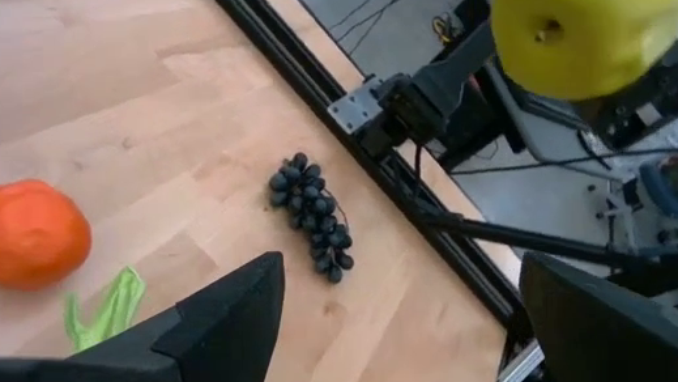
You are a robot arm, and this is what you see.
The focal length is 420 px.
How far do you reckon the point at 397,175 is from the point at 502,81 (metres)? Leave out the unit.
0.559
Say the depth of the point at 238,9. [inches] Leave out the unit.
24.1
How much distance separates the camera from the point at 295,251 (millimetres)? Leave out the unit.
476
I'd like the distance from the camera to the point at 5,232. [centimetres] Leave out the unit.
26.9
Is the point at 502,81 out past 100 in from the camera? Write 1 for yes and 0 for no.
0
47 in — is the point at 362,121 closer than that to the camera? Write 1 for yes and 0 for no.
1
